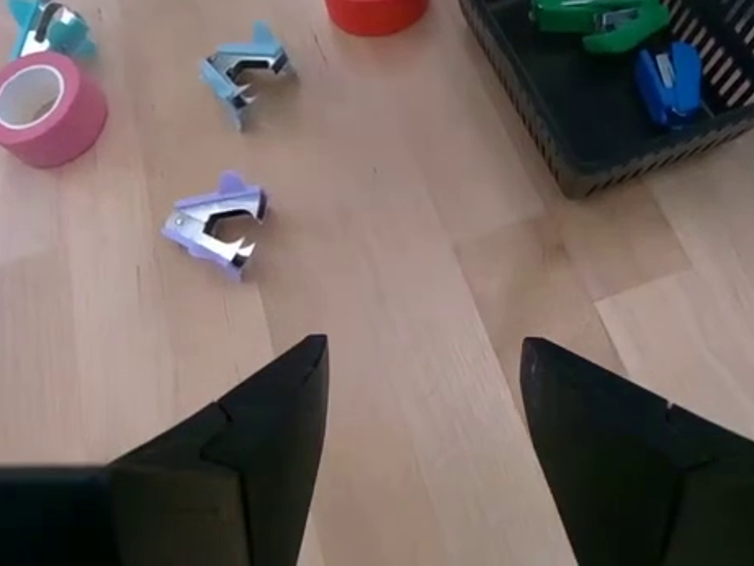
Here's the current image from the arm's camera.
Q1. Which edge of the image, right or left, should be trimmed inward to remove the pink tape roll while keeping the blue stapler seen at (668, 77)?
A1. left

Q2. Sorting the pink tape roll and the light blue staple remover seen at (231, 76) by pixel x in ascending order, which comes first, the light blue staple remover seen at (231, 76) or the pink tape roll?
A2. the pink tape roll

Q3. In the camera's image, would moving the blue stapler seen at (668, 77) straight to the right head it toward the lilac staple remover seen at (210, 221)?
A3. no

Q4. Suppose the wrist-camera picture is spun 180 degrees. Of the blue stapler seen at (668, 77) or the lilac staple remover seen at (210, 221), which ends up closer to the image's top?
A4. the lilac staple remover

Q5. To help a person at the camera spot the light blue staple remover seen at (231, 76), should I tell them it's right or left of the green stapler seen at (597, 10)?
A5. left

